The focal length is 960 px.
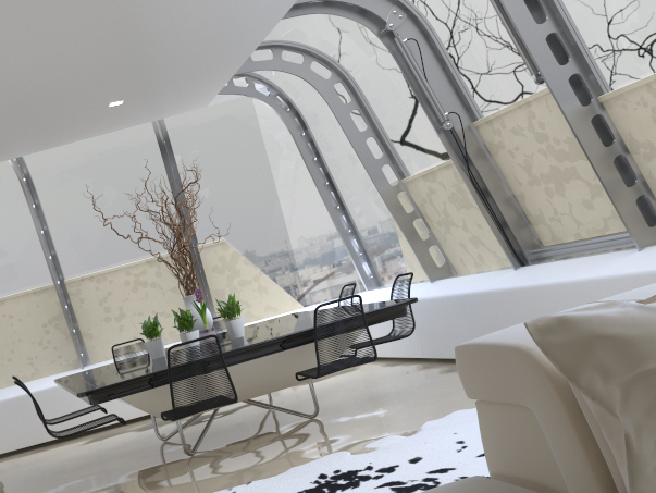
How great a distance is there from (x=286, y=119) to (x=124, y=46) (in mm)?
4088

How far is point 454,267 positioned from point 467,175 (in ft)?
5.59

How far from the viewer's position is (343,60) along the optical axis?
8973mm

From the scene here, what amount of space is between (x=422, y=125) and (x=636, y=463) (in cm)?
662

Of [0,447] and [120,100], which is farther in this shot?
[0,447]

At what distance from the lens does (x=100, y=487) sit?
22.6 feet

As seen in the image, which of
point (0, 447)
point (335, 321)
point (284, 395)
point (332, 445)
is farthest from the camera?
point (0, 447)

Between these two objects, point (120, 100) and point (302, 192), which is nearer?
point (120, 100)

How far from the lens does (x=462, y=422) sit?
5.91 metres

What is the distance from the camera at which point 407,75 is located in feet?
25.2

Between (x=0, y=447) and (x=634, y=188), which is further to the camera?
(x=0, y=447)

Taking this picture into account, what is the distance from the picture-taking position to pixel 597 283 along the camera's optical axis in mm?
6421

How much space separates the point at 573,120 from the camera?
6.31 m

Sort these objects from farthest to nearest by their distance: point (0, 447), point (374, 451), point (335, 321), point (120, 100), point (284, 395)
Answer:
point (0, 447)
point (284, 395)
point (120, 100)
point (335, 321)
point (374, 451)

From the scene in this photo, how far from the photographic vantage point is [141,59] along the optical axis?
6856 millimetres

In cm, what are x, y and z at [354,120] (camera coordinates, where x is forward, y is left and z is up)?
(957, -25, 123)

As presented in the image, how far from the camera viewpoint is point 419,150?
28.8ft

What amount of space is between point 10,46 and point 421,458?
3.39 m

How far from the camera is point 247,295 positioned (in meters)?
10.9

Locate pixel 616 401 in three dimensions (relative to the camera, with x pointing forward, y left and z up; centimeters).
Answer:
(211, -61, -33)

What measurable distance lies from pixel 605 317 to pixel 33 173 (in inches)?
353

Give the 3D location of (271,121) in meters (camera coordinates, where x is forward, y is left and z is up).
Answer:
(10.58, 0.62, 1.36)

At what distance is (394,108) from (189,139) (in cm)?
269
